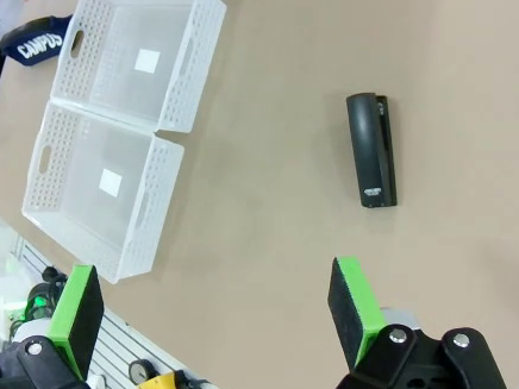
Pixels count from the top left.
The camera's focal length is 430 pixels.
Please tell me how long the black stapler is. around 11.3 cm
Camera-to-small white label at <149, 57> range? About 68.6 cm.
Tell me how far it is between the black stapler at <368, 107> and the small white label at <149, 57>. approx 39.3 cm
